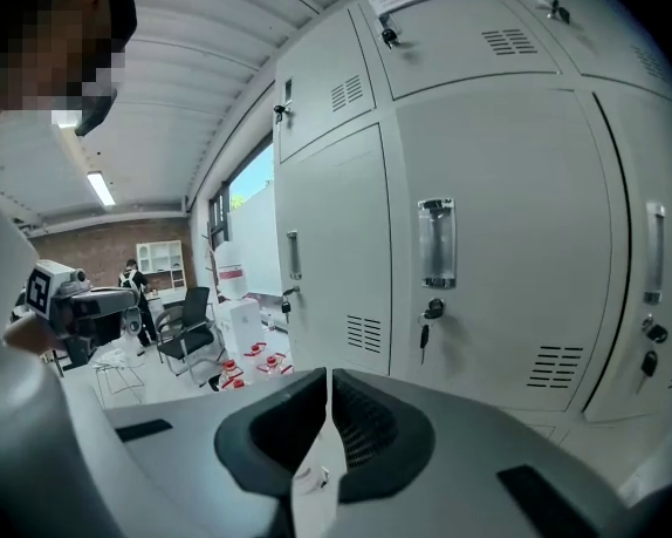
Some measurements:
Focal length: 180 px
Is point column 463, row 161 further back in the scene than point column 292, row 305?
no
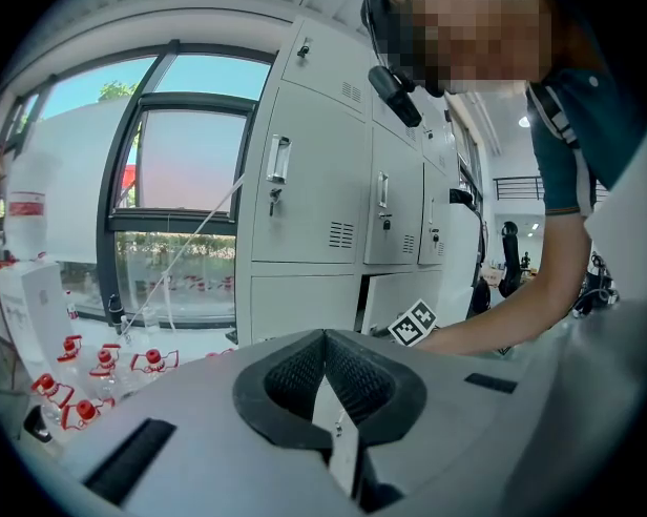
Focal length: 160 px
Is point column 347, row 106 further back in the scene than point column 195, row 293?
no
